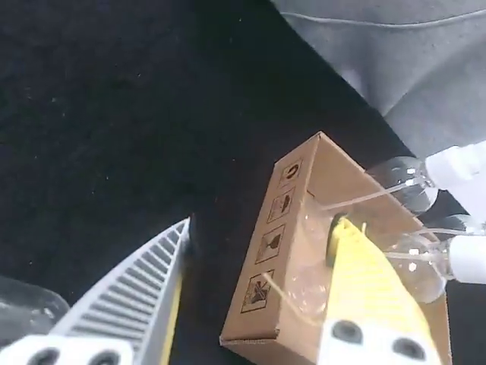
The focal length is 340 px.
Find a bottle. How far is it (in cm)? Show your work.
Position in the image: (424, 264)
Edge pixels: (435, 242), (435, 299)
Size in the image = 299 − 242 = 57 px
Actual size ≈ 2.9 cm
Depth = focal length × actual size ÷ size in the image = 340 × 2.9 ÷ 57 = 17.3 cm
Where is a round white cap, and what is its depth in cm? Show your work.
Position in the image: (466, 249)
Edge pixels: (467, 236), (467, 282)
Size in the image = 282 − 236 = 46 px
Actual size ≈ 2.2 cm
Depth = focal length × actual size ÷ size in the image = 340 × 2.2 ÷ 46 = 16.3 cm
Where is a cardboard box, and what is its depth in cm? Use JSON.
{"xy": [262, 330], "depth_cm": 16.6}
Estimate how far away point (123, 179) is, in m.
0.205
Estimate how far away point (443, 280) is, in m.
0.171
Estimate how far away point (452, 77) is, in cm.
38.1
